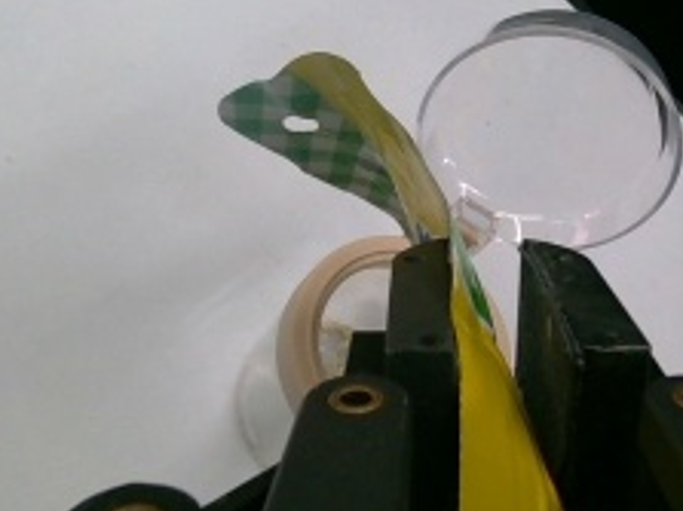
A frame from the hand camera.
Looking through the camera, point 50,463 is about 255 mm away.
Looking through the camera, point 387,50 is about 392 mm away.
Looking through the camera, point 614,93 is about 184 mm away.
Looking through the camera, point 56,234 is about 291 mm away.
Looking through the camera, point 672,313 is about 382 mm away.
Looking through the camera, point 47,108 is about 312 mm away.
